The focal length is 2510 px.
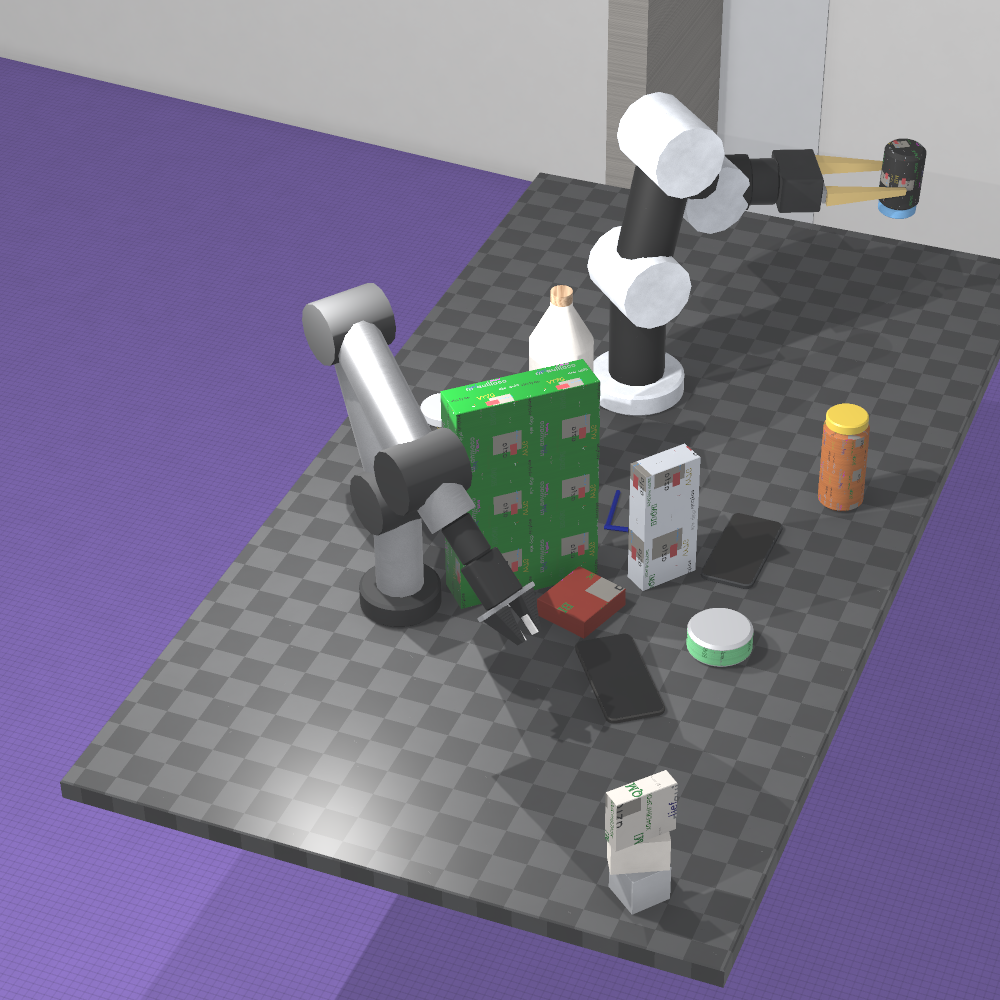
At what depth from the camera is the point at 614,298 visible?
140.80 inches

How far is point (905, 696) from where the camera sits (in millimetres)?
4469

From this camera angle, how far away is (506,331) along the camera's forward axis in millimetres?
3856

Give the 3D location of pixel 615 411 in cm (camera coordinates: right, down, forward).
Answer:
(16.9, -13.0, 367.1)

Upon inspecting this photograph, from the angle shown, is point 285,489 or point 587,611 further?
point 285,489

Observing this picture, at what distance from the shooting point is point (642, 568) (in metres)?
3.320

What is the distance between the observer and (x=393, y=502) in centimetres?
302.2

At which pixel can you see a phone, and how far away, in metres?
(741, 551), 3.395 metres

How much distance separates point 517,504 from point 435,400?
11.03 inches

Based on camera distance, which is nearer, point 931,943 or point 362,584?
point 362,584

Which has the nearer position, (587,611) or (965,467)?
(587,611)

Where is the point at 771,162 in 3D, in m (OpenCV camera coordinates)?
(0.398, -0.495, 3.678)

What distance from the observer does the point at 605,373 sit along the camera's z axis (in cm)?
369.8

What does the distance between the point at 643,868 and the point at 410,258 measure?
3026mm

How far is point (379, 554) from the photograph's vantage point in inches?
128.08

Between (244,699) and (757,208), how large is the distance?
2837 millimetres

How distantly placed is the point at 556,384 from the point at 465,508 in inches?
10.25

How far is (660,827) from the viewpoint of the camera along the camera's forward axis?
2.826 metres
